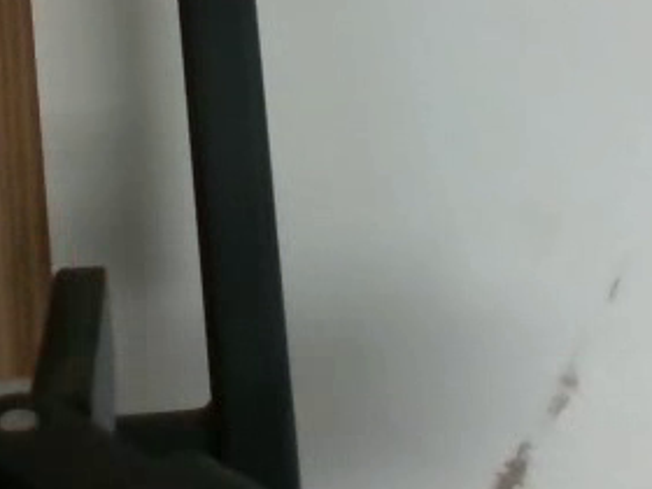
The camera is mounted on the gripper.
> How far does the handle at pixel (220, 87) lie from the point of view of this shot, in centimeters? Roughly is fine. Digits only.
26
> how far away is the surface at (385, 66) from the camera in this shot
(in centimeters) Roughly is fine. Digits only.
32
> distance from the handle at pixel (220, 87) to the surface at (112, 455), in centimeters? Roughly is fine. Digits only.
15
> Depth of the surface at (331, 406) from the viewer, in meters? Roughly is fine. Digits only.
0.32
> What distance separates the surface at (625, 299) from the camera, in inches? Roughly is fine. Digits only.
13
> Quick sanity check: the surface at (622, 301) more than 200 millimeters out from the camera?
yes
